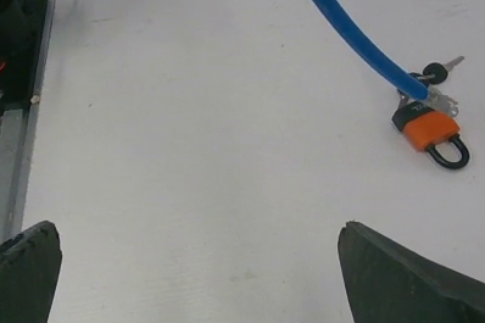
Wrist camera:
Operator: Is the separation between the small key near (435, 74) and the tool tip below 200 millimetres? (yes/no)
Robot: no
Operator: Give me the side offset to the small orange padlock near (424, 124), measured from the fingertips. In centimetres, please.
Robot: 19.8 centimetres right, approximately.
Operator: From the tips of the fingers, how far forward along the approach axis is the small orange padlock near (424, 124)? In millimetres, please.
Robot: It's 225 millimetres.
